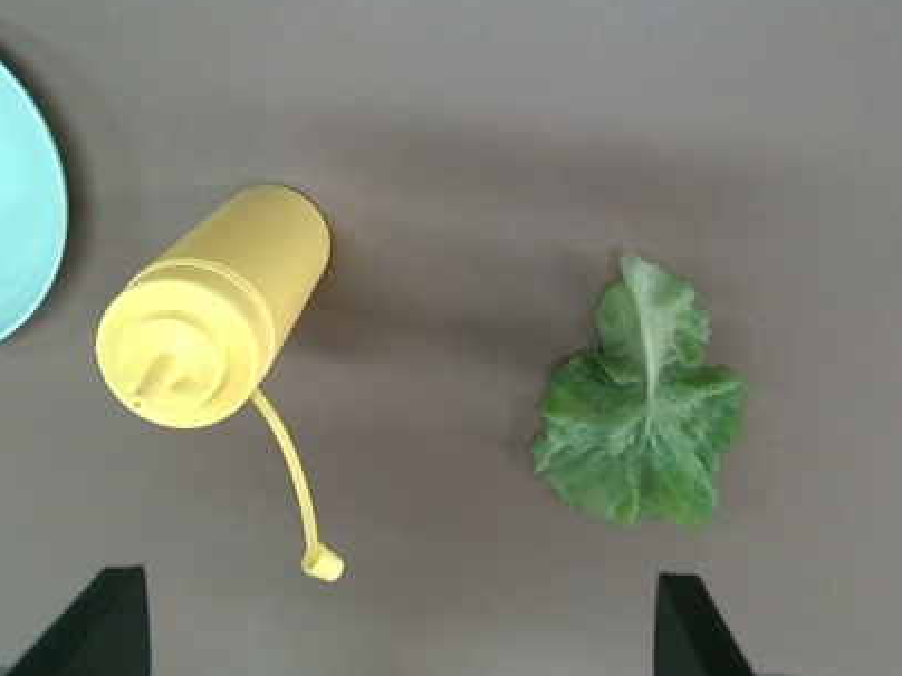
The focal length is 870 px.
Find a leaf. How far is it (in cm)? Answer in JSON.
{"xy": [637, 418], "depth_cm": 48.3}
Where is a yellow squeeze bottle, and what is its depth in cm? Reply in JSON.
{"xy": [190, 335], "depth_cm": 31.0}
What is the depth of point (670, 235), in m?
0.466
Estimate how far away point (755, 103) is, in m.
0.441
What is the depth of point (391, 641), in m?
0.560
